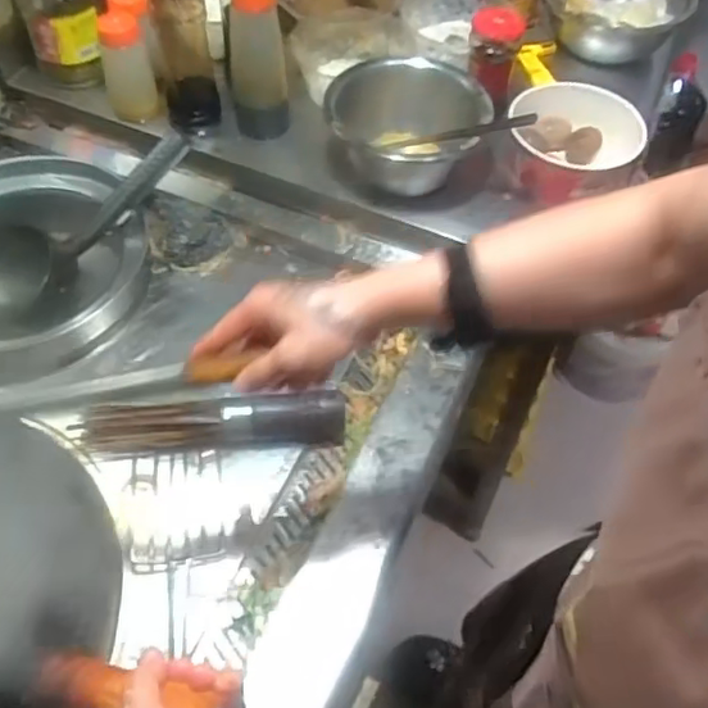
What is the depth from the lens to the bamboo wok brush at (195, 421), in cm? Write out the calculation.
Edges: (79, 428), (346, 416)
True span across the view ~ 28.3 cm
Apparent span = sqrt((346 - 79)**2 + (428 - 416)**2) = 267 px
Focal length ~ 730 px
Depth = focal length * true span / apparent span = 730 * 28.3 / 267 = 77.4 cm
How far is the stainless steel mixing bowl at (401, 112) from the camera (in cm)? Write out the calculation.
Edges: (323, 116), (493, 116)
True span across the view ~ 21.0 cm
Apparent span = 493 - 323 = 170 px
Depth = focal length * true span / apparent span = 730 * 21.0 / 170 = 90.2 cm
